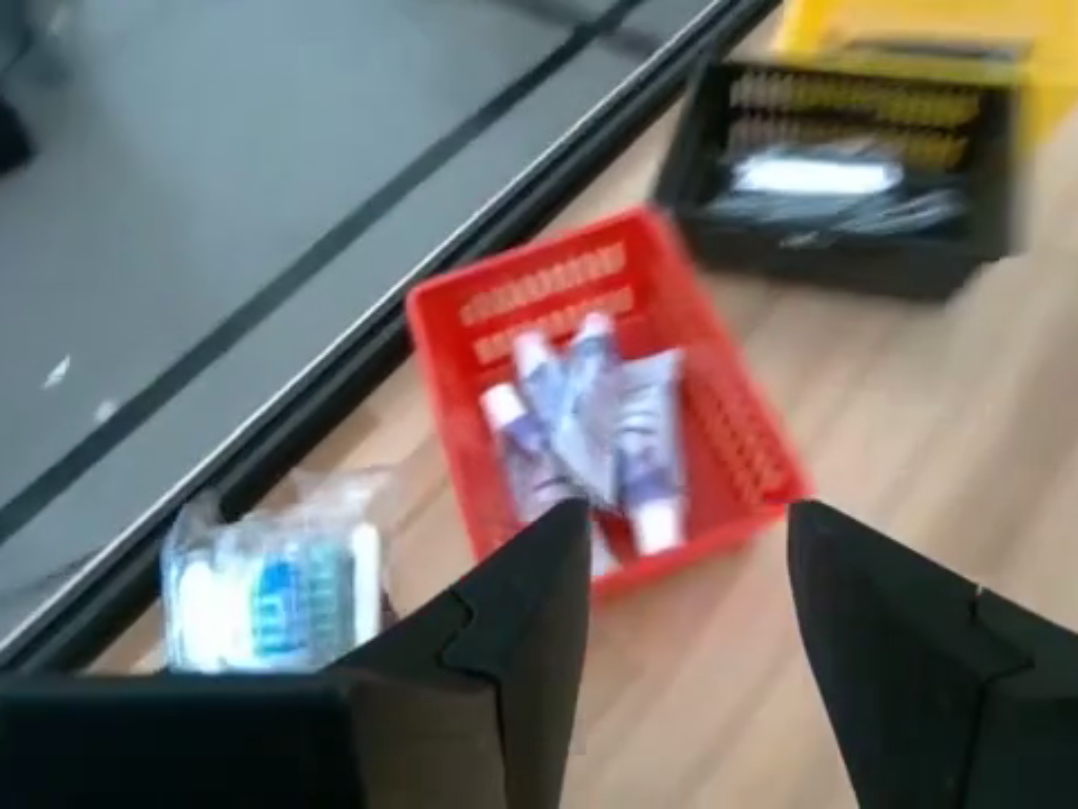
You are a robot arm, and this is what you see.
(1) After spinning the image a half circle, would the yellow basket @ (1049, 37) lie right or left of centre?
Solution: left
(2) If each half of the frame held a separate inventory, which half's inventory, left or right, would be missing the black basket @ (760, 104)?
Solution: left
